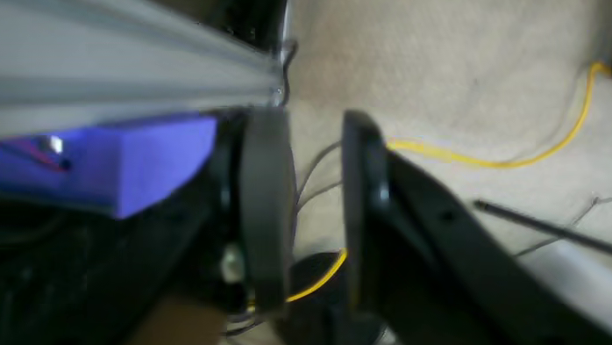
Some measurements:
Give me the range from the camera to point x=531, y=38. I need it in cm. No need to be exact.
81 cm
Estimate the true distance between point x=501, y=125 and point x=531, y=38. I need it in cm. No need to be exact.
15 cm
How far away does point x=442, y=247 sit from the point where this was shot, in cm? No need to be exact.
7 cm
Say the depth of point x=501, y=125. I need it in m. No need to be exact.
0.84 m
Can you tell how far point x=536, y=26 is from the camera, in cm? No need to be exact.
80 cm
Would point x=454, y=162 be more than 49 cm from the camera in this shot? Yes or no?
yes
